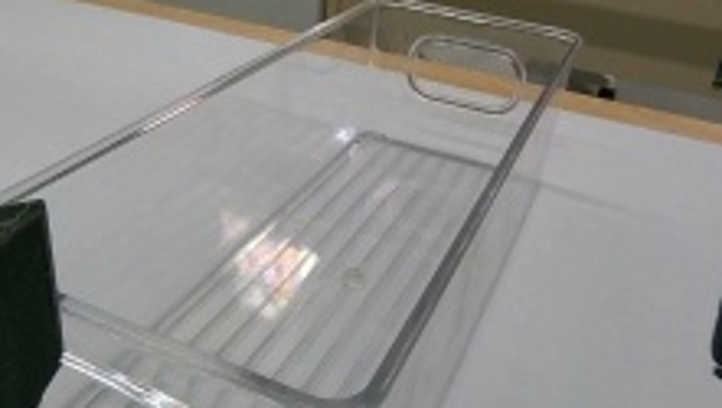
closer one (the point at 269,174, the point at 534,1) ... point at 269,174
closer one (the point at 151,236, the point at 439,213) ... point at 151,236
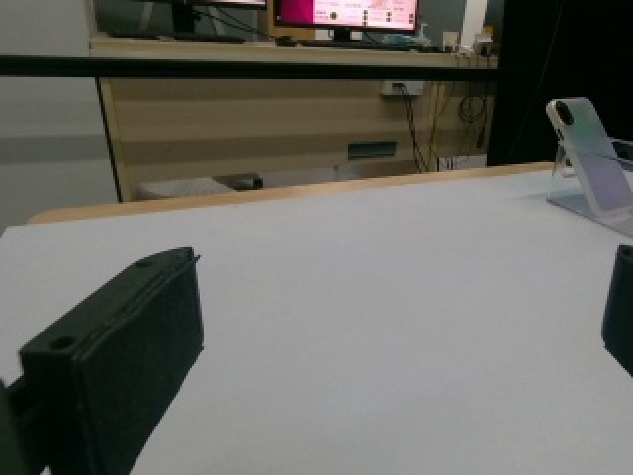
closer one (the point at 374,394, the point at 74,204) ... point at 374,394
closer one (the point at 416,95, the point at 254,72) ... point at 254,72
